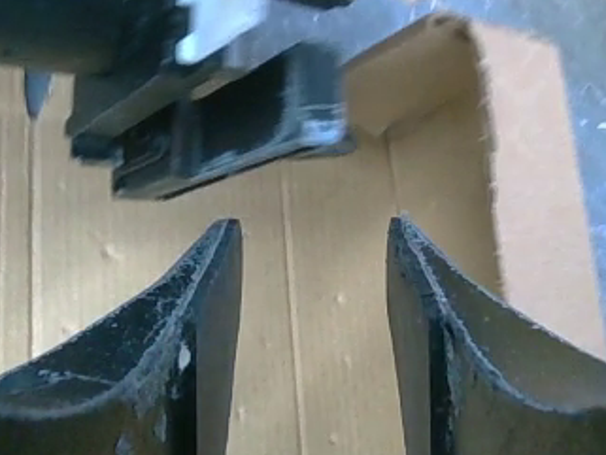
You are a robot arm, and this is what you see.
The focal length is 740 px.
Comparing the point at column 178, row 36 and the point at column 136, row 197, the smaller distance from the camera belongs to the point at column 178, row 36.
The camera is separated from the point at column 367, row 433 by 28.3 cm.
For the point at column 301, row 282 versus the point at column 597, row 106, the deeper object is the point at column 597, row 106.
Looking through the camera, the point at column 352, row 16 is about 31.0 cm away.
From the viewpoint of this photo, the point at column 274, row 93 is 15.4 cm away.
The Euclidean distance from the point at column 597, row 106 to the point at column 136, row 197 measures 23.7 cm.
